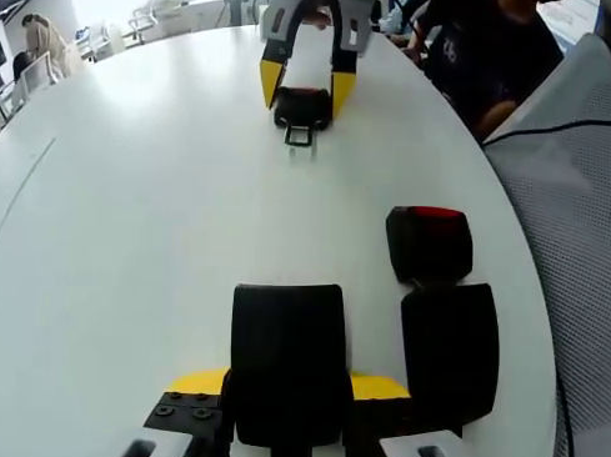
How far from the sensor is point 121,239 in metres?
0.153

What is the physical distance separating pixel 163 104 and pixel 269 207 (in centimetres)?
21.1

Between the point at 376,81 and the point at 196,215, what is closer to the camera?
the point at 196,215

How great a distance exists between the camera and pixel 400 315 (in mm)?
137

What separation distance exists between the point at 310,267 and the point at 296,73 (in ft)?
0.888

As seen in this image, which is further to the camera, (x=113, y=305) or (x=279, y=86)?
(x=279, y=86)

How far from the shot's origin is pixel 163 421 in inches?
2.15

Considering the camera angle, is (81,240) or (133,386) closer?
(133,386)

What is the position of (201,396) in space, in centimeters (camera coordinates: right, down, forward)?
(-3.5, 5.8, 7.3)

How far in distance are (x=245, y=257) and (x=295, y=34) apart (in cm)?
20.5

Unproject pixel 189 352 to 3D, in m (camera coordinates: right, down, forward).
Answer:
(-0.060, 0.065, 0.118)

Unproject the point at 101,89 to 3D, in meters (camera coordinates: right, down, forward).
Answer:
(-0.344, -0.253, 0.311)

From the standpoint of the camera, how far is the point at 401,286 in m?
0.147

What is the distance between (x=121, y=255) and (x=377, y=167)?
0.199m

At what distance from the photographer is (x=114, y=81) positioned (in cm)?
32.3

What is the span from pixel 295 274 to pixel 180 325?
71mm

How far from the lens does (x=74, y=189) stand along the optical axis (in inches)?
7.04

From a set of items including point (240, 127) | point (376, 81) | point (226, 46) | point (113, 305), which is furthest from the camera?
point (226, 46)

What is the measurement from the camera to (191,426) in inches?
2.18

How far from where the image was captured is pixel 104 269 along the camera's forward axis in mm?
139

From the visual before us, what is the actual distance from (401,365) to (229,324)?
0.095 metres

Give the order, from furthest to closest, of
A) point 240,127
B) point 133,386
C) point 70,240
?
point 240,127 → point 70,240 → point 133,386

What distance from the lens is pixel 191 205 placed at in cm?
17.1
